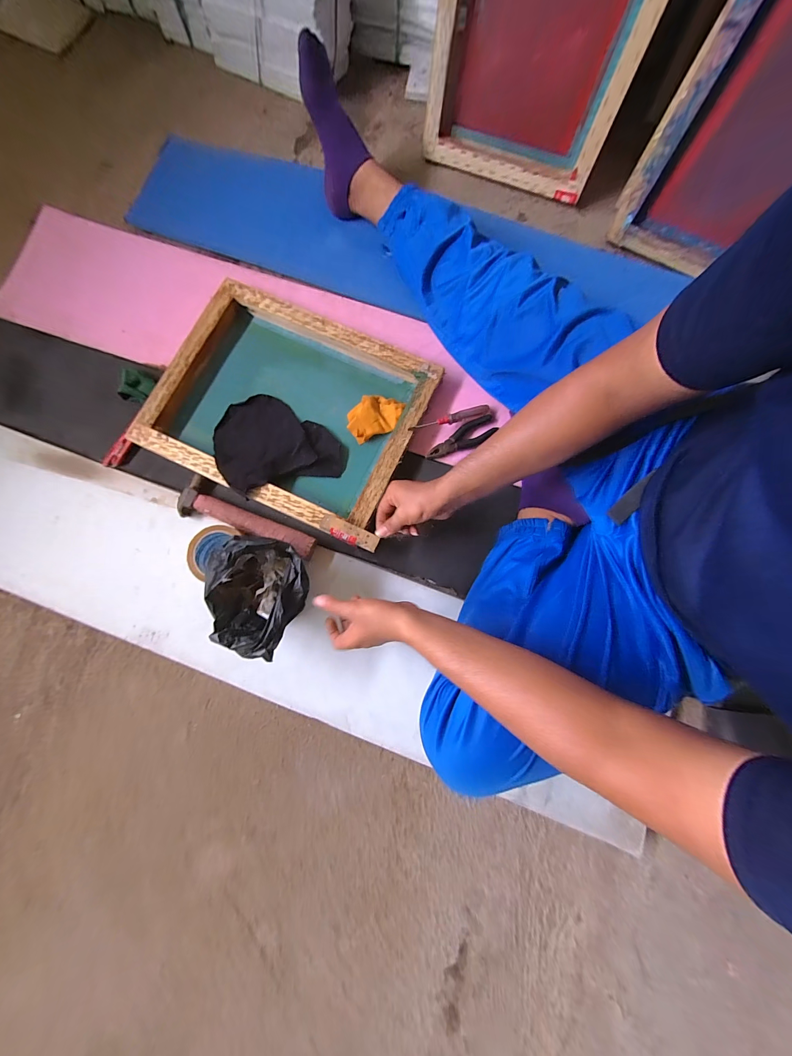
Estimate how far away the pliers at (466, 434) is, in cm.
64.3
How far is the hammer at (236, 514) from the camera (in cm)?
61.0
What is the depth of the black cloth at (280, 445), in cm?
64.2
